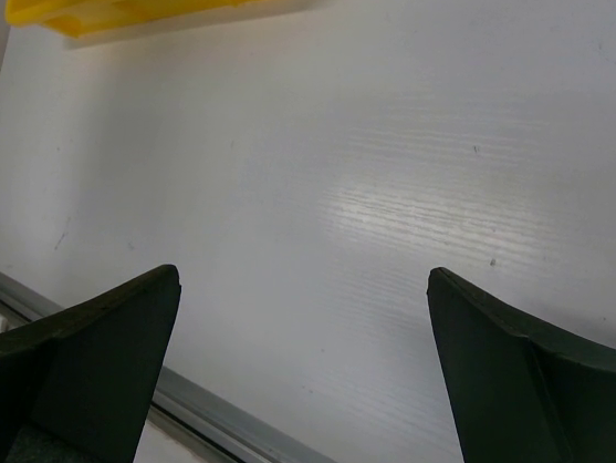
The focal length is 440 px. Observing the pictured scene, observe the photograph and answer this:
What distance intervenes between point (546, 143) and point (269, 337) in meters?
0.20

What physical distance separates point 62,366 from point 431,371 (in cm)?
19.2

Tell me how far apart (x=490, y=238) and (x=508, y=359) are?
0.15 meters

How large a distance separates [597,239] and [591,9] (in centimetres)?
11.5

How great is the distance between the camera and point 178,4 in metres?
0.37

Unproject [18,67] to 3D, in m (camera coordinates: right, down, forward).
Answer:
(-0.392, -0.222, 0.585)

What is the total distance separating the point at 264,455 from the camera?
287 mm

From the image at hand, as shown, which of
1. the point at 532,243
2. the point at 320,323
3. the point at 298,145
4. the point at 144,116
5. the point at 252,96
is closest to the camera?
the point at 532,243

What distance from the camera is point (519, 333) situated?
0.09 metres

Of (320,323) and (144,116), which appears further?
(144,116)

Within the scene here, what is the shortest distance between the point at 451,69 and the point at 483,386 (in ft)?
0.65

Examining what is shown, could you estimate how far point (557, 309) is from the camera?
0.660ft

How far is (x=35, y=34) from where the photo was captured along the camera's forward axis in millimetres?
565

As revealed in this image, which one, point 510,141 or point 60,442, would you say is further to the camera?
point 510,141

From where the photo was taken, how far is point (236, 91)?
0.34 meters

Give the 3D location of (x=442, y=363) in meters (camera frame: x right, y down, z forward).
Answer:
(0.041, 0.040, 0.131)

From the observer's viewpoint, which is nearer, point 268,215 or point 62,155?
point 268,215

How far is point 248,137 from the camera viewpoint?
1.077 feet

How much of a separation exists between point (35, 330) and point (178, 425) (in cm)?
27.7

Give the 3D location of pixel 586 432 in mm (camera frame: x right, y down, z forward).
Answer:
(40, 29, 61)

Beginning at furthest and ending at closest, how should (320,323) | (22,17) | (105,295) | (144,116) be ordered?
(22,17), (144,116), (320,323), (105,295)

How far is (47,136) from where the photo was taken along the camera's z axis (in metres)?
0.51

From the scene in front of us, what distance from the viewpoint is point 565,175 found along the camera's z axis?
20.6cm
